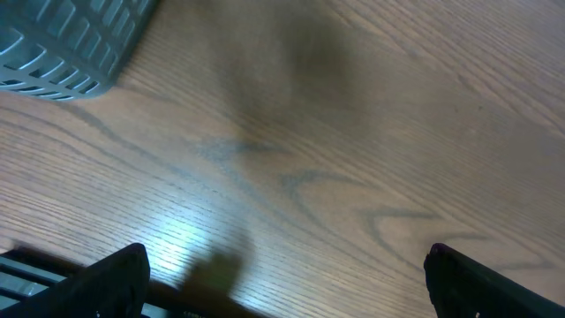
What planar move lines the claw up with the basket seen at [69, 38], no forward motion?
Left: 5.8 inches, up: 2.4 inches

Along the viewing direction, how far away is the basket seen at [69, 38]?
7.6 inches

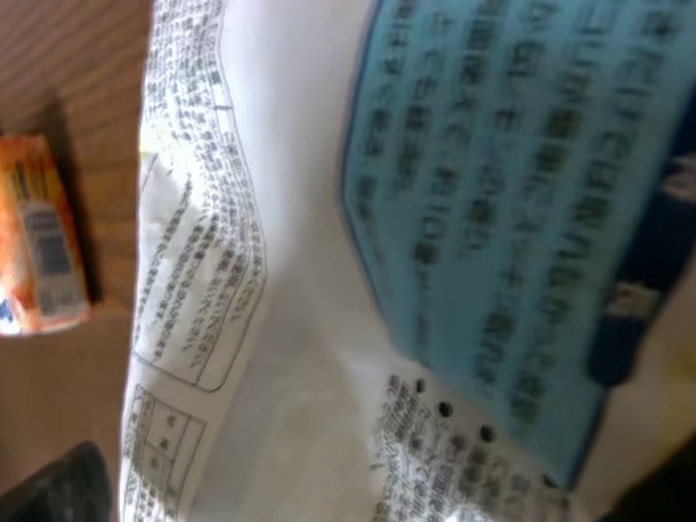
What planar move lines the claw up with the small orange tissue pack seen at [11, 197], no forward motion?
Left: 4.5 inches, up: 0.9 inches

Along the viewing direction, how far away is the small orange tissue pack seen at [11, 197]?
7.4 inches

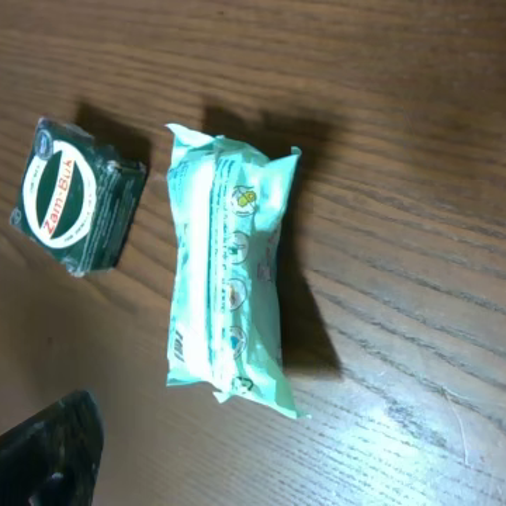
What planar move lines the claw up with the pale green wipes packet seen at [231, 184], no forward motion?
Left: 1.1 inches, up: 0.9 inches

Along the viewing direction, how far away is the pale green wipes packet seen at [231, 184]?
6.6 inches

